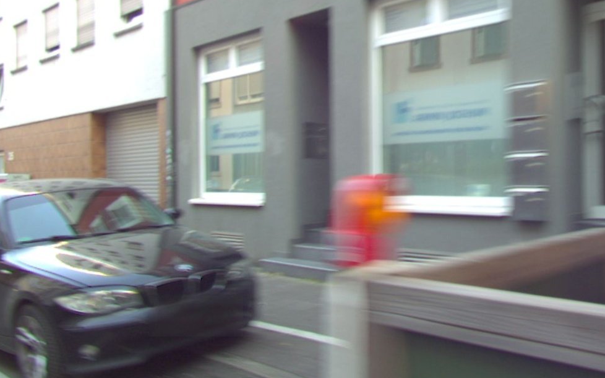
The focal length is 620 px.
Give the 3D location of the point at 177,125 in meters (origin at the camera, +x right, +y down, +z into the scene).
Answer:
(-2.05, -1.04, 10.81)

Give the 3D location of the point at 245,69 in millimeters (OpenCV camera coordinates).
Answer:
(-822, -1757, 9543)

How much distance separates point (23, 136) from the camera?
1711 centimetres

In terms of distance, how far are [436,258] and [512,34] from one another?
2.41m

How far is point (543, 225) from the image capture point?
5.53 metres

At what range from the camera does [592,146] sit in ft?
19.1

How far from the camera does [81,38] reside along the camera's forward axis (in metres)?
14.3

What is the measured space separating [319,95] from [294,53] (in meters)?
0.69

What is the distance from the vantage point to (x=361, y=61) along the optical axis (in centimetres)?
732

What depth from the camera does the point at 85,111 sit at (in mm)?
14005

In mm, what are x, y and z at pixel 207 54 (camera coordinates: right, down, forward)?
(-1499, -2123, 10355)

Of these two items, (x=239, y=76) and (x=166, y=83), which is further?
(x=166, y=83)

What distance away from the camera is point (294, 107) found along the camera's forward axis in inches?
336

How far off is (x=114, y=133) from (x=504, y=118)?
9886 mm

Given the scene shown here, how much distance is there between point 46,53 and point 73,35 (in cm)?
188

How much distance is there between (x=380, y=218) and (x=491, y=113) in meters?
1.79

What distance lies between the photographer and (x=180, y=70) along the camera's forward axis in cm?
1075

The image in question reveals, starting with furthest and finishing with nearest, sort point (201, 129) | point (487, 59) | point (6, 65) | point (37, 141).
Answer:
point (6, 65) > point (37, 141) > point (201, 129) > point (487, 59)

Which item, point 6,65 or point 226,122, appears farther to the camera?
point 6,65

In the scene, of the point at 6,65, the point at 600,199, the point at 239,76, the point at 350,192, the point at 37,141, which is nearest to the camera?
the point at 600,199

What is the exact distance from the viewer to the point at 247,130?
31.5 feet

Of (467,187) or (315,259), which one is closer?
(467,187)

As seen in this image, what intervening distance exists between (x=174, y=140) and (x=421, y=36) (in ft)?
17.6
